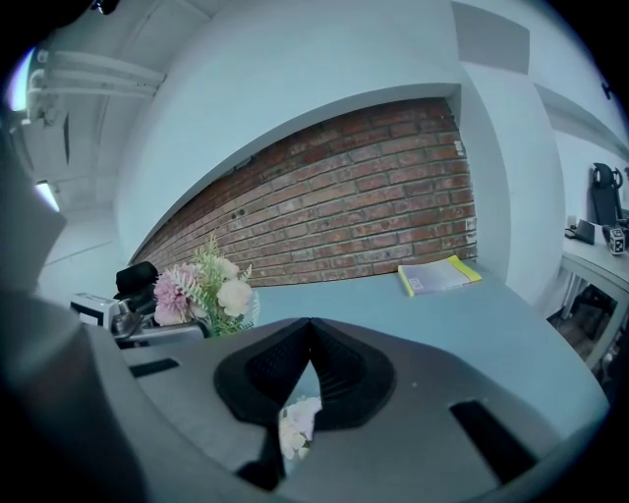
What distance is the spot at pixel column 403, row 161 from the camera at (m)? Roughly is fine.
0.46 m
how far away is the spot at pixel column 397, row 324 from the camera in this shot
(in m) Roughly is fine.
0.33 m
The spot at pixel column 258, row 202 is how far from the camera (m)? Roughly is fine.
0.69 m
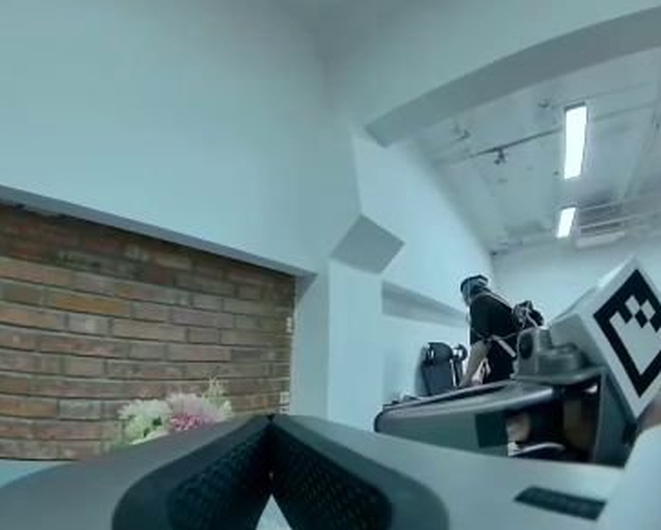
What distance is the spot at pixel column 146, row 55 from the camera at (m)? Roughly is fine.
0.66 m
how far away is the spot at pixel column 24, row 394 from the camera in this shot
(in m) Roughly is fine.
0.36 m
The spot at pixel column 179, row 152 is how far from the camera (m)? Roughly is fine.
0.71 m
